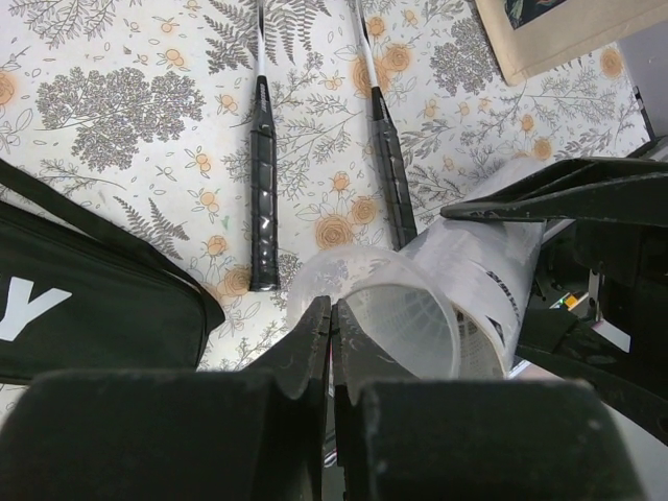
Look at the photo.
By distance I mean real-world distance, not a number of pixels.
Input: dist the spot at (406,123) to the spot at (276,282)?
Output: 22.5 cm.
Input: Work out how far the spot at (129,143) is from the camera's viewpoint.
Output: 35.3 cm.
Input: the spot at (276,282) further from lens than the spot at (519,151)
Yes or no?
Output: No.
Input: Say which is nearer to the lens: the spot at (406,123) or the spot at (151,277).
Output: The spot at (151,277).
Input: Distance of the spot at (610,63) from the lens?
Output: 54.7 cm.
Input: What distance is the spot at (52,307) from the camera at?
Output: 32.8 cm.
